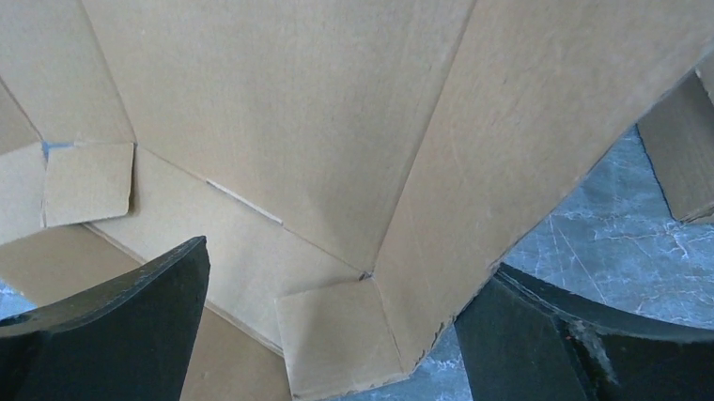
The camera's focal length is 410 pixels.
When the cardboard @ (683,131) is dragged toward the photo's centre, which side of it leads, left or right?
left

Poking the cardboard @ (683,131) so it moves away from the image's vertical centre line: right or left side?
left

